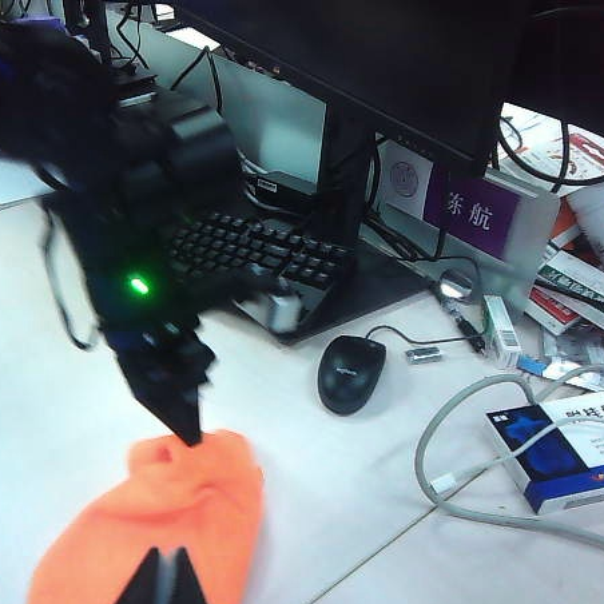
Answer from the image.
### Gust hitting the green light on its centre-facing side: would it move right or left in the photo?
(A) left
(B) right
(A)

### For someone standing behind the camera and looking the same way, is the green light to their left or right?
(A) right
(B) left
(B)

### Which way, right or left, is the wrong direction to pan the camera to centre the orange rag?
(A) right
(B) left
(A)

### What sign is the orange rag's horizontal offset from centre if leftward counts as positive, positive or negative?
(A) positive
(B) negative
(A)

